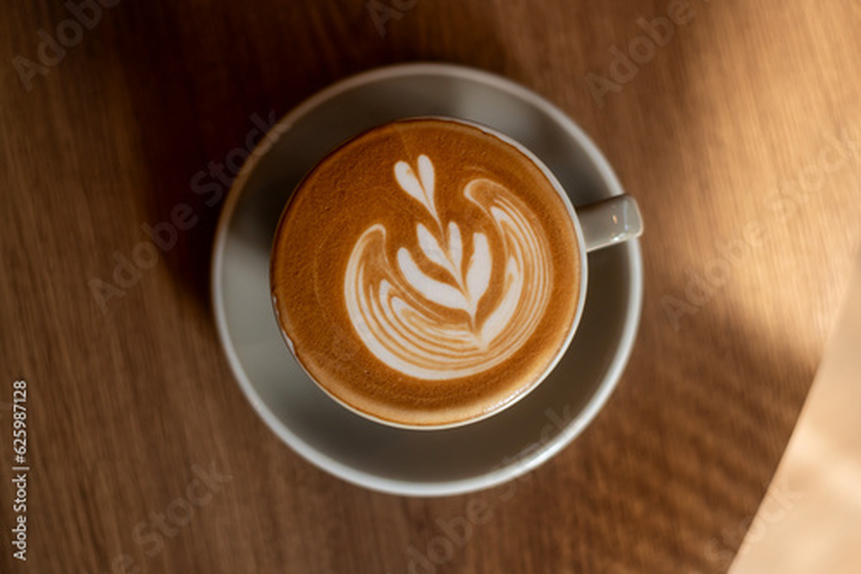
how far is it the white saucer at [333, 419] to the coffee cup at [433, 273]
Report lengths in inches. No need to be exact. 3 in
How wide should I open the fingers to get around the white ceramic cup at [589, 240]? Report lengths in inches. No need to be exact. 3 in
At what distance from the camera does the white saucer at [333, 419] appear? Report lengths in inches. No need to be exact. 16 in
How far should the jaws open to grab the coffee cup at [433, 273]? Report lengths in inches. No need to be exact. 4 in
